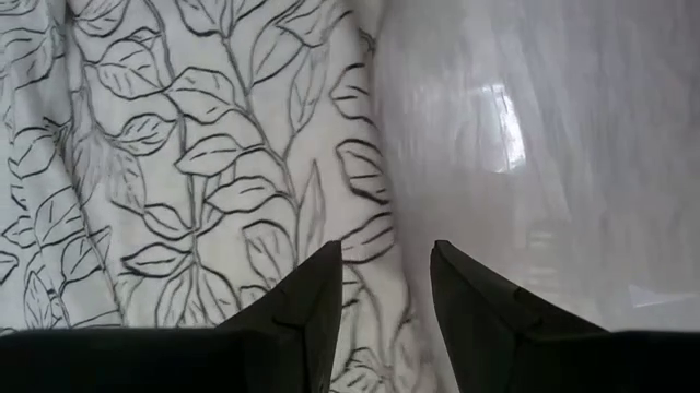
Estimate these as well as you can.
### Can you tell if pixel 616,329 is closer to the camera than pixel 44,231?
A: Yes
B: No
A

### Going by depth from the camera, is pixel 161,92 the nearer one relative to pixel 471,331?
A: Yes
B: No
B

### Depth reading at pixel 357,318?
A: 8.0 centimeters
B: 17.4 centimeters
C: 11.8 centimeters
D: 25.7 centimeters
B

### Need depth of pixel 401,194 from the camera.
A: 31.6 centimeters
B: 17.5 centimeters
B

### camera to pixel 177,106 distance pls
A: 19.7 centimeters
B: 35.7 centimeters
A

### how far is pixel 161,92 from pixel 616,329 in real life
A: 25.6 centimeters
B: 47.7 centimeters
A

